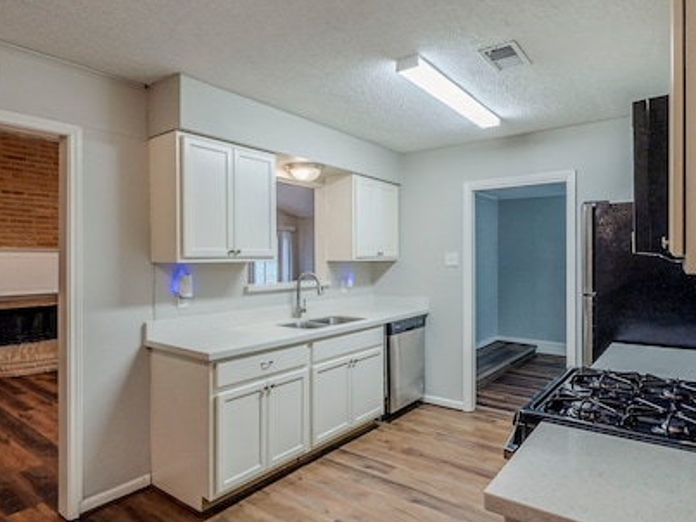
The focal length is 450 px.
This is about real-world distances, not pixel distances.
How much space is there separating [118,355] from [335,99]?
2.10 metres

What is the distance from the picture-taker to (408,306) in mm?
4413

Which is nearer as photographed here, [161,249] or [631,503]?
[631,503]

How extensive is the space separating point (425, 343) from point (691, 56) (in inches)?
149

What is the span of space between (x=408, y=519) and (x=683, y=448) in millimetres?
1610

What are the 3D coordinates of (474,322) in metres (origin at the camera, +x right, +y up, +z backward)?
(1.18, -0.57, -4.17)

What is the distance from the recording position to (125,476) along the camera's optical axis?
2678 mm

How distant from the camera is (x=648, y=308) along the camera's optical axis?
259cm

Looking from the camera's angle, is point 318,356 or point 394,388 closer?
point 318,356

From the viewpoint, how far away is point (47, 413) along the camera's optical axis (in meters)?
4.05

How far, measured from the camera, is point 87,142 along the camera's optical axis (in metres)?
2.50

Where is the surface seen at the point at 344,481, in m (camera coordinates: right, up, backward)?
(-0.02, -1.37, -2.80)

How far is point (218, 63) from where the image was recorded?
7.93ft

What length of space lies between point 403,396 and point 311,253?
1.58 m

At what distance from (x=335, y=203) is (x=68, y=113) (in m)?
2.17

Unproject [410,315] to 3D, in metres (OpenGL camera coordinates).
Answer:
(0.57, -0.49, -4.04)

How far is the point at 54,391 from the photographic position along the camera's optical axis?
475cm

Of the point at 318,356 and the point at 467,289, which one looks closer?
the point at 318,356

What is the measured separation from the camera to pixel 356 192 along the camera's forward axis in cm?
398

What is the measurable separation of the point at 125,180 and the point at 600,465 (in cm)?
268

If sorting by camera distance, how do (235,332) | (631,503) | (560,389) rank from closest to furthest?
(631,503) < (560,389) < (235,332)

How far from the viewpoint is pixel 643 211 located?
4.50 ft

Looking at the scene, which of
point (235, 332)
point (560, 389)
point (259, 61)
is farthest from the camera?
point (235, 332)
